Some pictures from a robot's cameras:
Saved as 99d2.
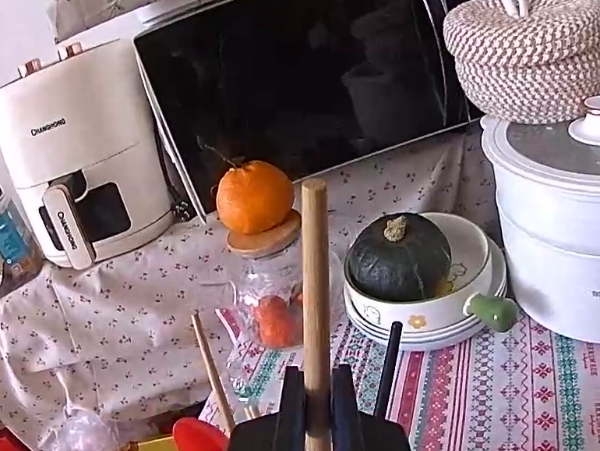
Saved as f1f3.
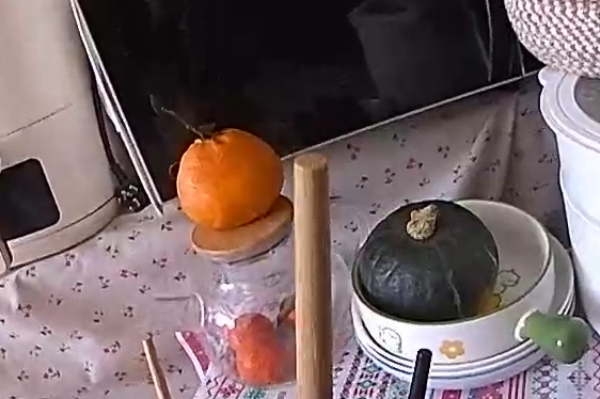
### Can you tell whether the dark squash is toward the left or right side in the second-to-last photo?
right

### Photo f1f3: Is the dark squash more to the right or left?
right

